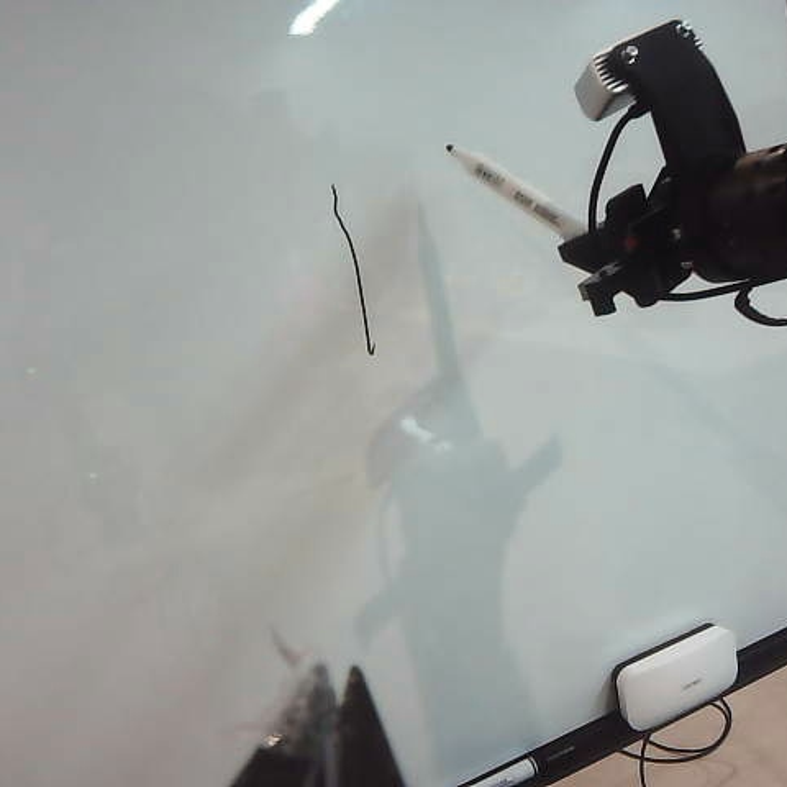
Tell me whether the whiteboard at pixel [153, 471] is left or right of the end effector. Left
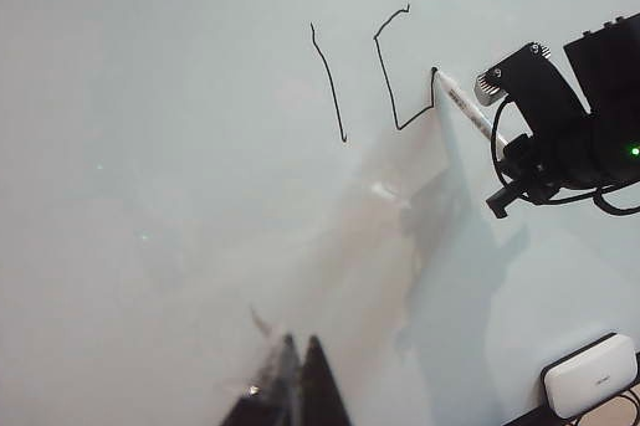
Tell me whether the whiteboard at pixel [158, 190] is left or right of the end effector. Left
